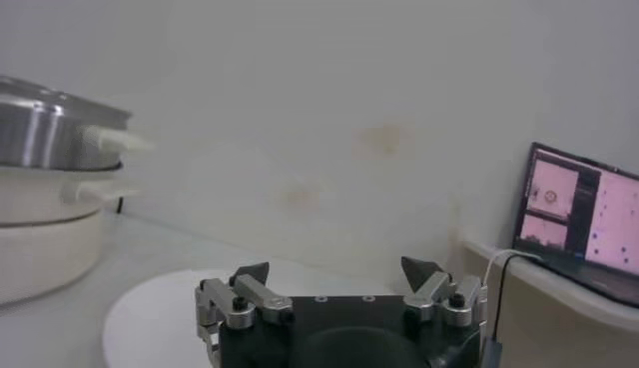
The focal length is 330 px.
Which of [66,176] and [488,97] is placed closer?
[66,176]

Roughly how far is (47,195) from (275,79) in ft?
1.579

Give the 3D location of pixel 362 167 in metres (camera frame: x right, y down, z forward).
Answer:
(0.091, -0.050, 0.736)

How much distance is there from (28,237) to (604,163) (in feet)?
3.573

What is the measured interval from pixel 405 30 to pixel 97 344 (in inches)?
29.92

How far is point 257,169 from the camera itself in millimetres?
716

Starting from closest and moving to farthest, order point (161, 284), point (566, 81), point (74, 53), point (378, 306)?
point (378, 306) → point (161, 284) → point (74, 53) → point (566, 81)

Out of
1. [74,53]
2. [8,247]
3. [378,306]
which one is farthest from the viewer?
[74,53]

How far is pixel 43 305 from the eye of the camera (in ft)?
1.163

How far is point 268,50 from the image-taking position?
2.309 feet

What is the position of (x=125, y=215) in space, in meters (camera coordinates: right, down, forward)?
(-0.418, 0.054, 0.694)

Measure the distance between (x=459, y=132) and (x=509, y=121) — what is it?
0.410 feet

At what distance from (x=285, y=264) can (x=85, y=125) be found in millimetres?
456

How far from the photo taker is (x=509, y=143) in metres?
0.765

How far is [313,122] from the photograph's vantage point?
718mm

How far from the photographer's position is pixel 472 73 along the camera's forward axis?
0.742 m

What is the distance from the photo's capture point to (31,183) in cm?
31.6

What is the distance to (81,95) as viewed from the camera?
0.695 meters

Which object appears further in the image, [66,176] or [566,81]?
[566,81]

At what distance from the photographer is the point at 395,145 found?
2.424ft

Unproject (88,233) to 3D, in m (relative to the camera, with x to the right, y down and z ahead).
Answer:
(-0.287, 0.053, 0.401)

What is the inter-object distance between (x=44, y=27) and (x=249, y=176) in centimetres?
52.8

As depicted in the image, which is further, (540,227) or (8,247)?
(540,227)
